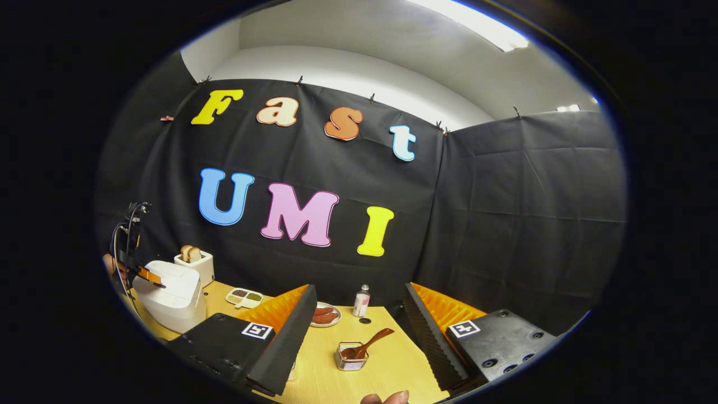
### does the spot at 423,238 exceed 800 mm in distance from the camera
Yes.

### If I'm looking through this camera, how far away is the spot at 440,175? Tell me briefly.
Estimated at 1150 mm.

### Give me the range from the camera to the spot at 442,91. Tell me briefly.
About 1404 mm from the camera.

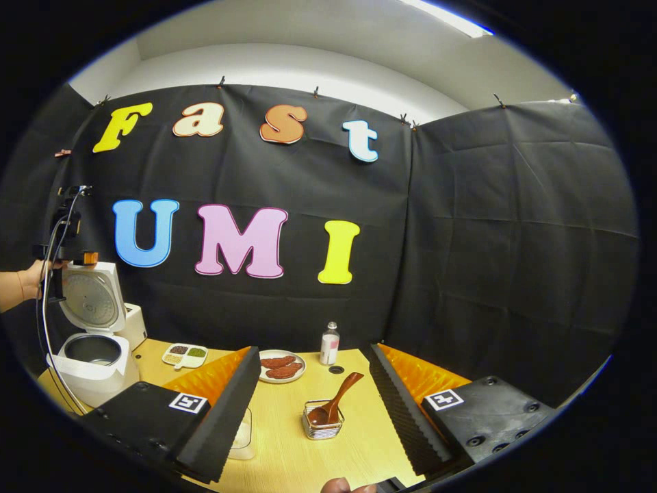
### does the small bottle located at 329,344 exceed 1000 mm in distance from the camera
No.

### If I'm looking through this camera, how far away is the spot at 358,292? Tell me briefly.
Estimated at 991 mm.

### Give me the range from the camera to the spot at 295,311. Tell me briefly.
About 891 mm from the camera.

